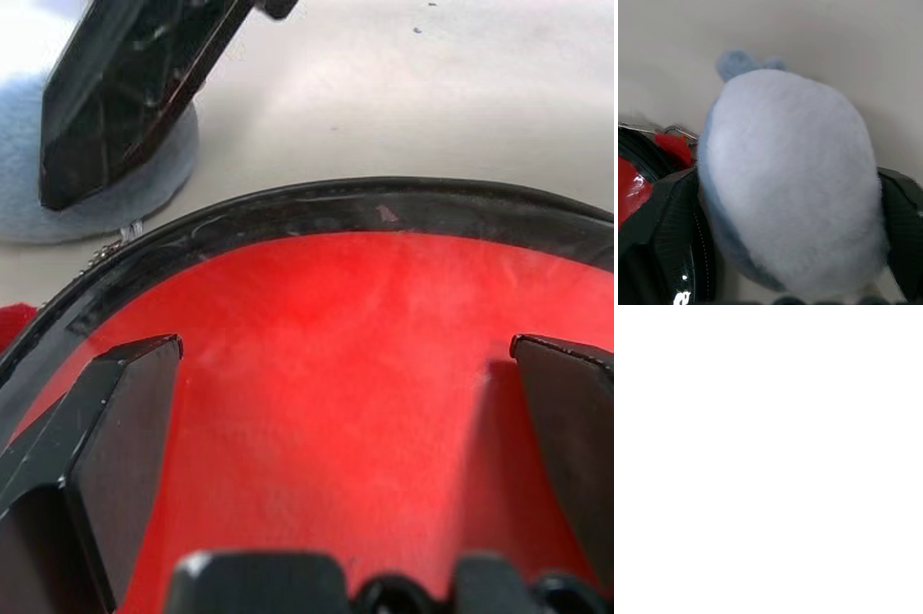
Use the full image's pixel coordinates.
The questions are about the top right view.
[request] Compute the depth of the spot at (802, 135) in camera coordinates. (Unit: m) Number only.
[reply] 0.076
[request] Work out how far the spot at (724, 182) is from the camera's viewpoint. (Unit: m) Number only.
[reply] 0.076
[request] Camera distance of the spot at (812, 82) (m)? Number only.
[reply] 0.088
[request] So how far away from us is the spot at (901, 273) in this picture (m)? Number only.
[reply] 0.074
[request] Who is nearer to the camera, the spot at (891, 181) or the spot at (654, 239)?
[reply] spot at (654, 239)
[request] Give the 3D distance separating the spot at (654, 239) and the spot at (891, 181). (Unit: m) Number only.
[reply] 0.069
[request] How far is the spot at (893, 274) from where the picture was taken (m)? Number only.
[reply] 0.078
